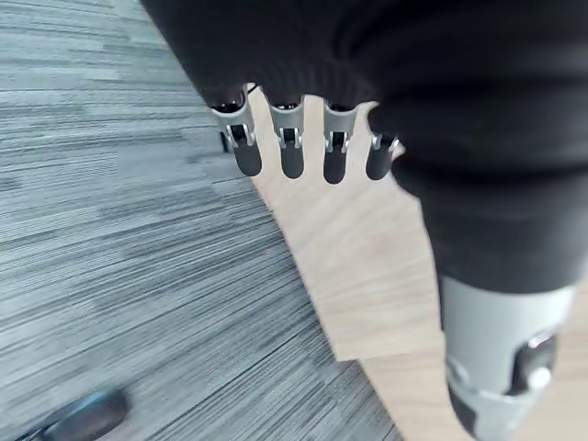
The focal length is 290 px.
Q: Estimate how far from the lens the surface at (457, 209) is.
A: 6.0 centimetres.
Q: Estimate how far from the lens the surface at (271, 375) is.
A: 55.7 centimetres.
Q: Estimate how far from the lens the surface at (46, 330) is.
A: 45.1 centimetres.
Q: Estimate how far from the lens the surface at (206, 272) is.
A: 59.1 centimetres.
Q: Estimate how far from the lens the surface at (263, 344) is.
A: 57.5 centimetres.
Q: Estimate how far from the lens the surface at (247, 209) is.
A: 70.6 centimetres.
